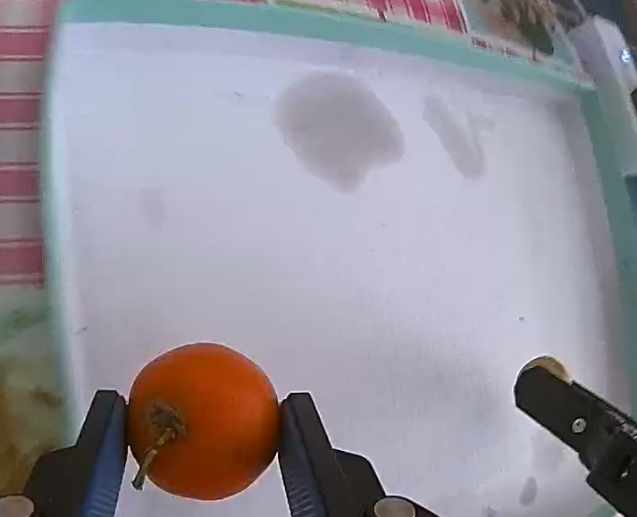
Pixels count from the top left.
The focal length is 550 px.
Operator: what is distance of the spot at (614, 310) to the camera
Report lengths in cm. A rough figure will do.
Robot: about 29 cm
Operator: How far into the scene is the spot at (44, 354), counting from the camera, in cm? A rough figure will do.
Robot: about 15 cm
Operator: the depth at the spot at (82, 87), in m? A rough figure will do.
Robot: about 0.16 m
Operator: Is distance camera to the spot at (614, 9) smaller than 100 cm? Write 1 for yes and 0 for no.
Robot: 1
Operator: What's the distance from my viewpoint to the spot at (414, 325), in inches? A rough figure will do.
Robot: about 9 in
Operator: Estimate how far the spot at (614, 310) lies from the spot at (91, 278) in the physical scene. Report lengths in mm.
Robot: about 280 mm
